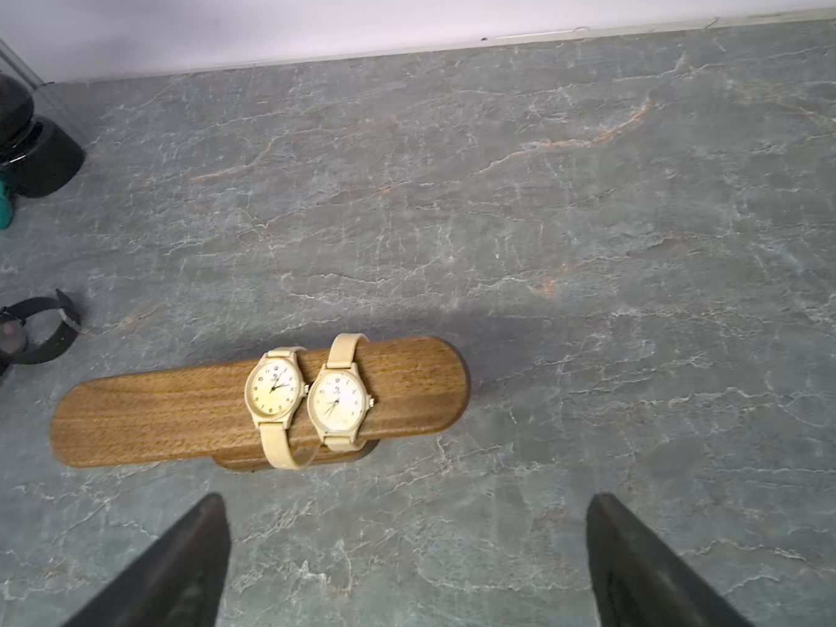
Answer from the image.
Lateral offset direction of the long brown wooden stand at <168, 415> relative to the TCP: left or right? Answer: left
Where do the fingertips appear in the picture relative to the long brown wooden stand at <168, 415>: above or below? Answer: below
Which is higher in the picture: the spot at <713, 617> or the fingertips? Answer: the fingertips
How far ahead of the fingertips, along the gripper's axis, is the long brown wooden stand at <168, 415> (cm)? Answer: 12.0
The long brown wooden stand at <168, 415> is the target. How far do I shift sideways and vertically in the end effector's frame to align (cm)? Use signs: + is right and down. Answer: [-13.8, 8.2]
